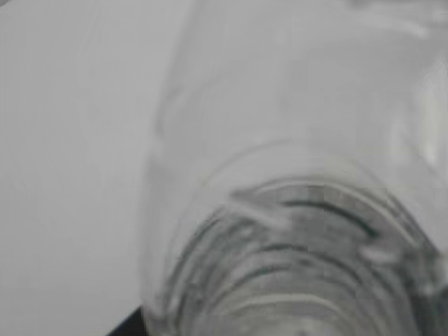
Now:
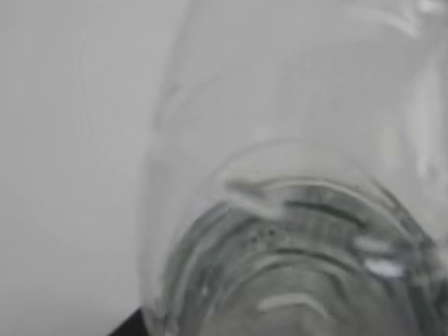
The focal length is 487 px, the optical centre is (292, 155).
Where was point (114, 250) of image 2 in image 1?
[93, 227]
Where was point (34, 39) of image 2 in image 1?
[19, 58]
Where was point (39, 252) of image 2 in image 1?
[32, 232]
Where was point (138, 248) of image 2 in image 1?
[112, 225]
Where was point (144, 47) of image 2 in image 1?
[116, 60]
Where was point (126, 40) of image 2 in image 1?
[100, 55]
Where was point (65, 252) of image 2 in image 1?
[53, 231]
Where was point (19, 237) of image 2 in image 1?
[16, 221]
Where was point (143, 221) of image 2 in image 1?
[116, 204]
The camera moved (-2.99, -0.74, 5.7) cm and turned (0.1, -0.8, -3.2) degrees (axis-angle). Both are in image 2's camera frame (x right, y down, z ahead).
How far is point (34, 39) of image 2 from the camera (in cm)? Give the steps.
Same point in image 1: (19, 58)
Lens distortion: small
Without the rotation = (19, 58) rotated by (-0.1, 0.8, 3.2) degrees = (34, 45)
Disparity in y = 45 − 39 = 6 px, too small to triangulate
Depth by eye ≈ 36.9 cm
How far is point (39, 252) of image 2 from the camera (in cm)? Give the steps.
Same point in image 1: (32, 232)
Lens distortion: small
Without the rotation = (32, 232) rotated by (-0.1, 0.8, 3.2) degrees = (37, 218)
Disparity in y = 218 − 252 = -34 px
Pixels from centre = 218 − 155 = 63 px
Depth = (focal length × move down − pixels from centre × move ahead) / disparity = (487 × (-0.74) − 63 × 5.7) / (-34) = (-360.38 − 359.1) / (-34) = -719.48 / (-34) = 21.2 cm
